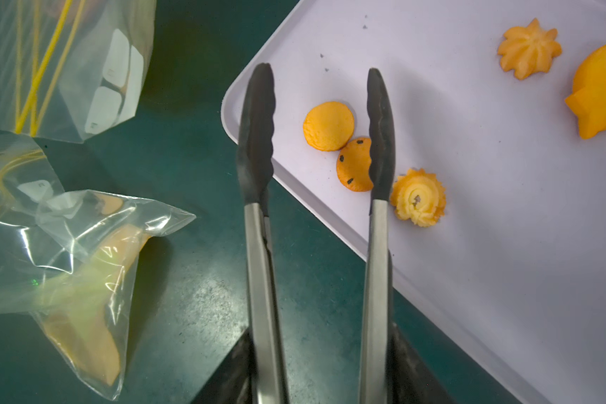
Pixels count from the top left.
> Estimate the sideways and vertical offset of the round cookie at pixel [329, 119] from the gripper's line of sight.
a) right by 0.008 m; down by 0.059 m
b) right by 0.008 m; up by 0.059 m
b)
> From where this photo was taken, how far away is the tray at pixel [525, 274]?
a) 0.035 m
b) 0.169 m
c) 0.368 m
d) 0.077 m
b)
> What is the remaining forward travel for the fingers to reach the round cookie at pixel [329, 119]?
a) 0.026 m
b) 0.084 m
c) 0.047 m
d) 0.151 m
d)
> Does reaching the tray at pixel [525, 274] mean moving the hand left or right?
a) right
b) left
a)
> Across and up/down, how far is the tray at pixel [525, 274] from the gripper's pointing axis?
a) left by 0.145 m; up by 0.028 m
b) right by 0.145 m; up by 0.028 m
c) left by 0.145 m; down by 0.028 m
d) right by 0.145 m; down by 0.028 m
d)
